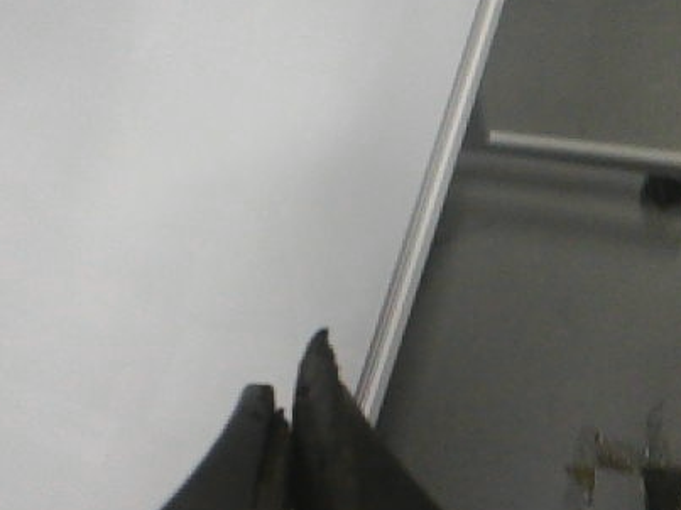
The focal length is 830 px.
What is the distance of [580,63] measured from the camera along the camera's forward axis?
130.9 centimetres

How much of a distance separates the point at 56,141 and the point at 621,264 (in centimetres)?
98.0

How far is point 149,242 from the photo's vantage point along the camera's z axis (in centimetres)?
32.5

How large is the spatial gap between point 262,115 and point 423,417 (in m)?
0.820

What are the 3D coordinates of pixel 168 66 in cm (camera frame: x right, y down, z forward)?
(-7.1, -7.7, 33.7)

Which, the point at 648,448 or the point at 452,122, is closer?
the point at 452,122

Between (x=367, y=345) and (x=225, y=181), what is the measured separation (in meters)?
0.110

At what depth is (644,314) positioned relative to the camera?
111.5 centimetres

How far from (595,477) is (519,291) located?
26.6cm

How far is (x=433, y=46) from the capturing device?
0.443 m

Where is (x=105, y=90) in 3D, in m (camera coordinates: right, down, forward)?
(-0.092, -0.064, 0.320)

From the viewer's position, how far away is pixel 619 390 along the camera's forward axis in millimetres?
1078

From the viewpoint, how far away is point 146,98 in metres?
0.330

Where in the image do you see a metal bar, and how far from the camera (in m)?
(593, 151), 1.167 m

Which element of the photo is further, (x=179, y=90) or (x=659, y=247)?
(x=659, y=247)

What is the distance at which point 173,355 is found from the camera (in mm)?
329

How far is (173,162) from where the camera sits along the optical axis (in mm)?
334

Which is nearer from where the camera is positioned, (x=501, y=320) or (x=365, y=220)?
(x=365, y=220)
